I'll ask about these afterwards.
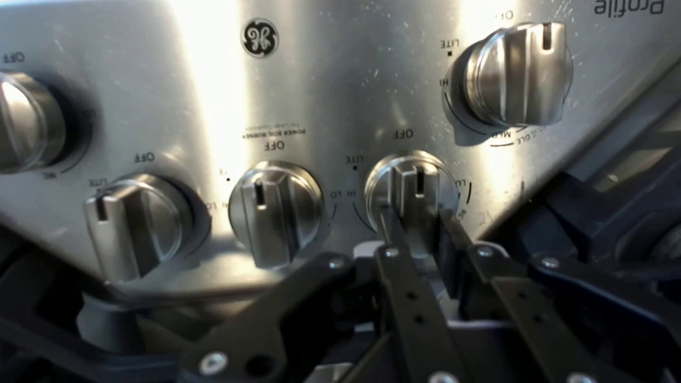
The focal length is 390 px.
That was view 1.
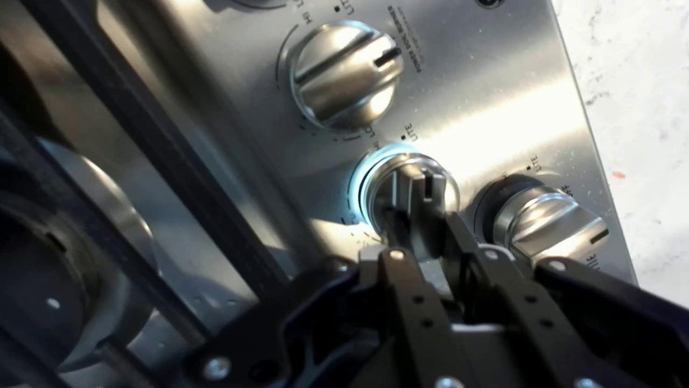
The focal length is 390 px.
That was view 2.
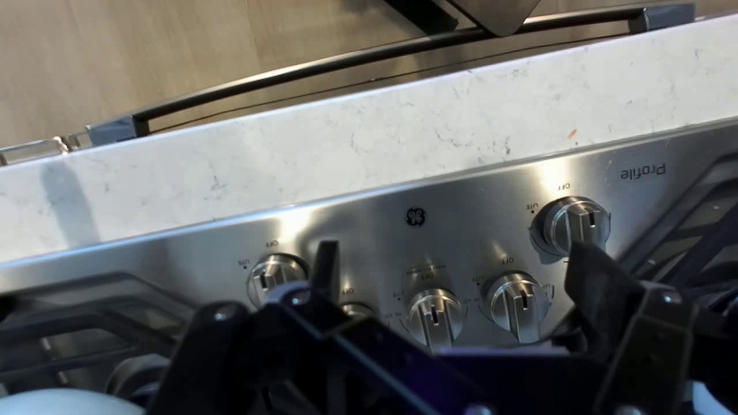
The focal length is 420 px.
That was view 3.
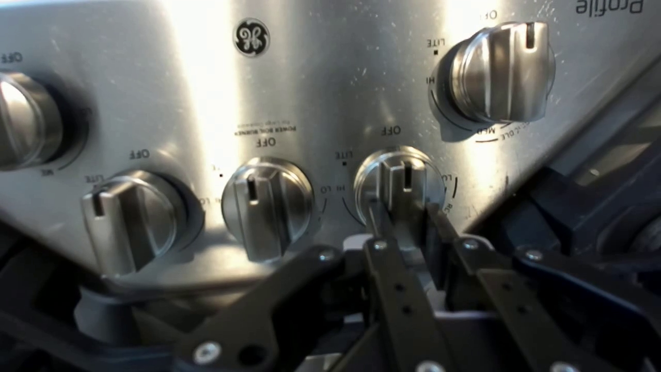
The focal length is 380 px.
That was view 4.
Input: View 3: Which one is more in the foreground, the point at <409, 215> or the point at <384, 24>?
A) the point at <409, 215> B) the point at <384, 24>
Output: A
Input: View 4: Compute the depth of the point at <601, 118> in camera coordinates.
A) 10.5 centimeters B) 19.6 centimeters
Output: B
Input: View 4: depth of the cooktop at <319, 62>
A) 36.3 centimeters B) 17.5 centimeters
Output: B
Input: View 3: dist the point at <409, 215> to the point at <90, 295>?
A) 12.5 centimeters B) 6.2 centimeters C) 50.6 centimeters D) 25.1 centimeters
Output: D
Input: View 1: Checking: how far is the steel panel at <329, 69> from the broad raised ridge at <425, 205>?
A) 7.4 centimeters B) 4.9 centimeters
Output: A
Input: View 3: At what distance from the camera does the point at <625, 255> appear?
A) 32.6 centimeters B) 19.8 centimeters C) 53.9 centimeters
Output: A
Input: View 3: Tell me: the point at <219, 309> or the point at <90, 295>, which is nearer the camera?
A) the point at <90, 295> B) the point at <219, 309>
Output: B
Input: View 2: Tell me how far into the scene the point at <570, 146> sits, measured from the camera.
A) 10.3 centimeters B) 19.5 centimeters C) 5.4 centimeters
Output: B
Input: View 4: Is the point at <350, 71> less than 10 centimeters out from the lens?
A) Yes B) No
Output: B
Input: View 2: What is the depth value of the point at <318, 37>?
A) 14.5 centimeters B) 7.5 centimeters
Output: A
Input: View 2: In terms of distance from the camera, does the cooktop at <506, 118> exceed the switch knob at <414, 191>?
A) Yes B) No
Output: A
